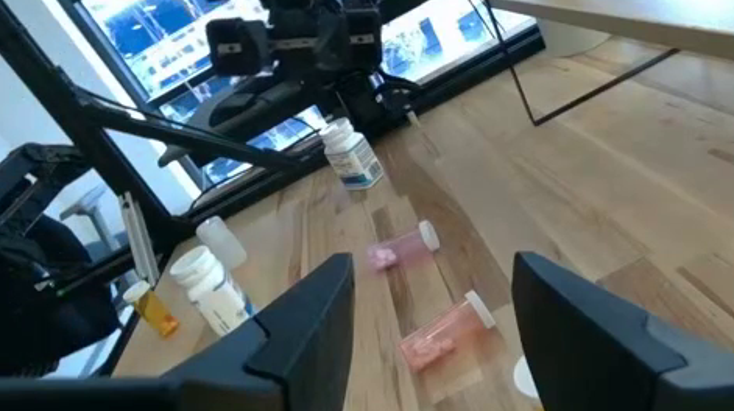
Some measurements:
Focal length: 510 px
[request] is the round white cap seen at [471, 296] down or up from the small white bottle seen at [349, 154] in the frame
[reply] Down.
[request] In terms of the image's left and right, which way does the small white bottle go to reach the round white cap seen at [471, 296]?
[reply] Right.
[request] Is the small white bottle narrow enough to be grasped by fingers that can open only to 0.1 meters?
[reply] Yes.
